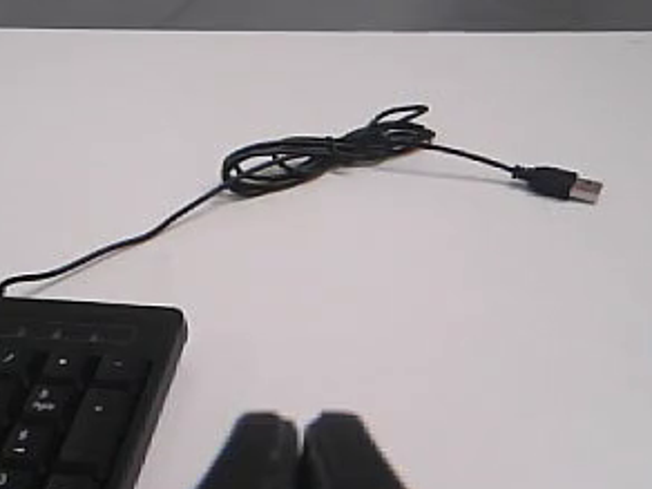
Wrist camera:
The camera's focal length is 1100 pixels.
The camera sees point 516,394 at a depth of 16 in.
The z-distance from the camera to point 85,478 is 13 in.
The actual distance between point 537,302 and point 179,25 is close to 34 in.
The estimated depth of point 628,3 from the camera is 47 in.
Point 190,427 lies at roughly 15 in from the camera.
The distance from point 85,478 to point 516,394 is 6 in.
